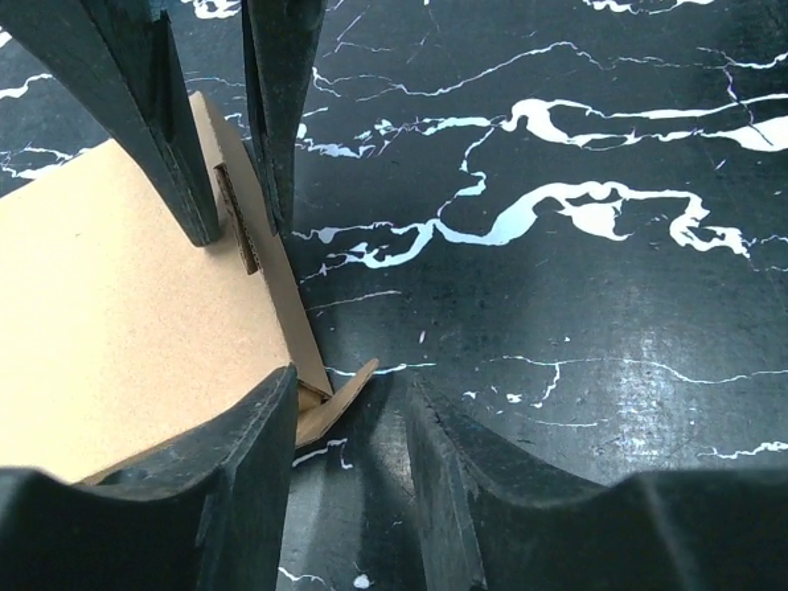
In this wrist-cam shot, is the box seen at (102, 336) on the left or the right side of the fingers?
I'm going with left.
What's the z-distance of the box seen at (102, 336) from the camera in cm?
Depth: 17.2 cm.
